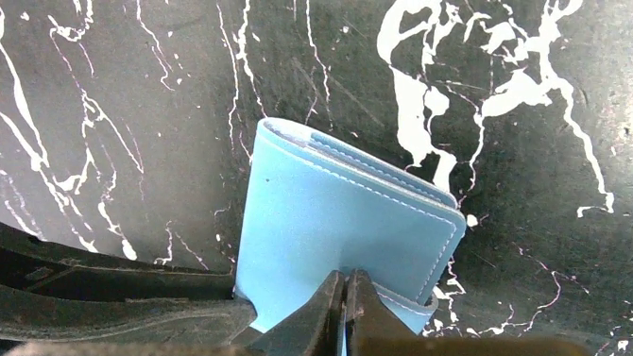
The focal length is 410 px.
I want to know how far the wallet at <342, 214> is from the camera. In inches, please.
5.5 inches.
